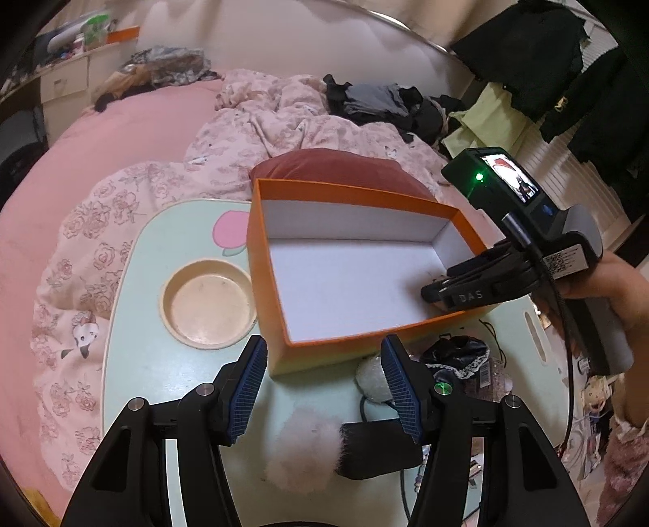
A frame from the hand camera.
For this image, determine the depth of the spot at pixel (187, 113). Answer in a sentence.
The distance from the camera to the spot at pixel (187, 113) is 61.5 cm.

Which is the more faraway one, the spot at pixel (329, 463) or the spot at pixel (379, 280)? Answer in a sentence.
In terms of distance to the camera, between the spot at pixel (329, 463) and the spot at pixel (379, 280) the larger belongs to the spot at pixel (379, 280).

How far from the camera would you say the spot at pixel (482, 298) is? Answer in a sentence.
Measured from the camera, the spot at pixel (482, 298) is 15.6 cm away.

Which one is farther, camera-wise: the spot at pixel (175, 302) or the spot at pixel (200, 133)? Answer in a sentence.
In this photo, of the spot at pixel (175, 302) and the spot at pixel (200, 133), the more distant one is the spot at pixel (200, 133).

what is distance of the spot at pixel (239, 211) to the camera
Answer in a sentence.
The spot at pixel (239, 211) is at a depth of 23.7 cm.

Can you estimate how far the spot at pixel (482, 298) is from the spot at pixel (187, 113)? Answer in a sentence.
The actual distance between the spot at pixel (187, 113) and the spot at pixel (482, 298) is close to 92.7 cm.

What is the distance between the spot at pixel (239, 211) and the spot at pixel (200, 133), measured point to point? Answer in a sentence.
The spot at pixel (239, 211) and the spot at pixel (200, 133) are 49.2 cm apart.

